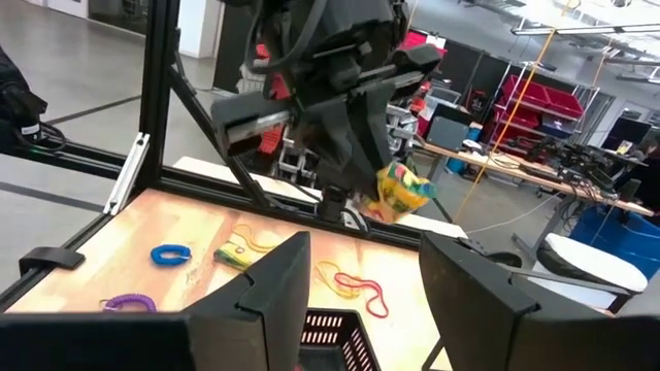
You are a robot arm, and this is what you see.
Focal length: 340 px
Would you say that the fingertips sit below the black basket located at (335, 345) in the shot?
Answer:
no
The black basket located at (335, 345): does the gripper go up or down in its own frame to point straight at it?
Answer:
down
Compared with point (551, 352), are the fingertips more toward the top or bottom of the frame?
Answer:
top
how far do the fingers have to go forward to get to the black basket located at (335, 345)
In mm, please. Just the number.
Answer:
230
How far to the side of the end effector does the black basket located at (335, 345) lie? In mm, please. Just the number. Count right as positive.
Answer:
-7
